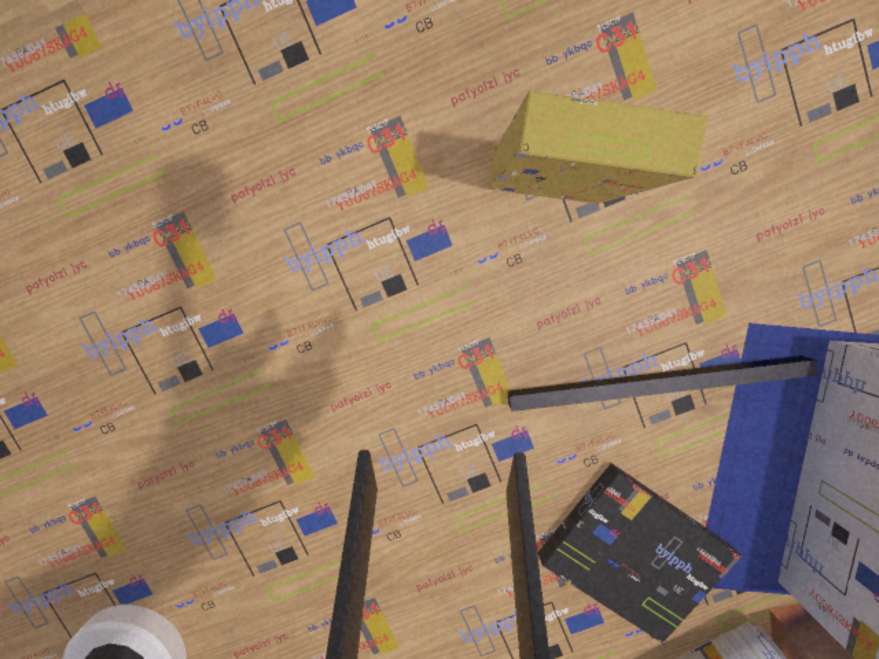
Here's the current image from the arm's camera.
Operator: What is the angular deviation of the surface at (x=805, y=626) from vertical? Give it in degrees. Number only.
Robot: 0
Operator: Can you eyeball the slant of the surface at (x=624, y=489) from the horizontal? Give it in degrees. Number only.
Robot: 0
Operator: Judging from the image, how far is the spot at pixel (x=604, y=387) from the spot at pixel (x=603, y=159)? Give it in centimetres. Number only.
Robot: 19
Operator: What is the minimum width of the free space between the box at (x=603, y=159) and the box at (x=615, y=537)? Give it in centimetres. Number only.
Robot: 20
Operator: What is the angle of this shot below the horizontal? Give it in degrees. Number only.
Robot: 80
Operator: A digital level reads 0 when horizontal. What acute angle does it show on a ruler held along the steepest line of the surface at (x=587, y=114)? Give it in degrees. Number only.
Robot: 0
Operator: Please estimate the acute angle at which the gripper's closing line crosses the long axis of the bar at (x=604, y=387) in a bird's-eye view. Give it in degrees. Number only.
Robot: 8
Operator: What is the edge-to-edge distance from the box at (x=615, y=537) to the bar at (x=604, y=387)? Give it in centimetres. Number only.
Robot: 6
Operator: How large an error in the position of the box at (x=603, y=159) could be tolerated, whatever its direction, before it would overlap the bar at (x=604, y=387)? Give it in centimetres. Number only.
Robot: 13
